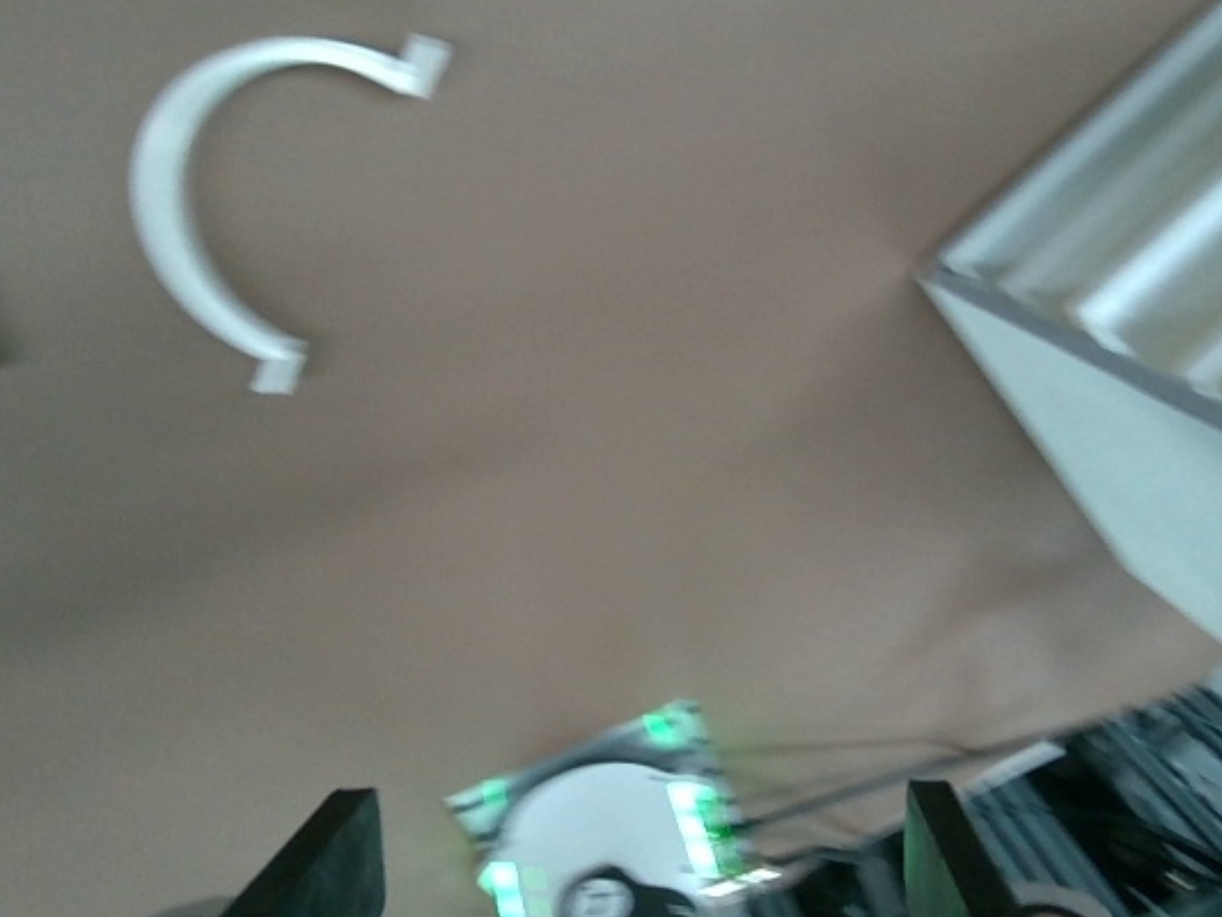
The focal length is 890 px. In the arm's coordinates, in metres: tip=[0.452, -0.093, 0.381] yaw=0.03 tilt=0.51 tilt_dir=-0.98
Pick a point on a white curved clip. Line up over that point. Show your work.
White curved clip: at (189, 99)
Going straight down, the gripper lands at: (480, 252)
Gap right in the image: about -0.122 m
Gap up in the image: about 0.087 m
Image right, in the arm's axes = (cos(yaw), sin(yaw)) = (cos(0.03), sin(0.03)) = (1.000, 0.030)
Image up, in the arm's axes = (-sin(yaw), cos(yaw)) = (-0.030, 1.000)
Move = gap right * image right + gap up * image up = -0.122 * (1.000, 0.030) + 0.087 * (-0.030, 1.000) = (-0.125, 0.083) m
New position = tip + move = (0.452, -0.093) + (-0.125, 0.083) = (0.327, -0.010) m
Distance to move = sqrt((-0.125)^2 + 0.083^2) = 0.150 m
Lined up to begin with (within 0.02 m)? 0.150 >= 0.02, so no
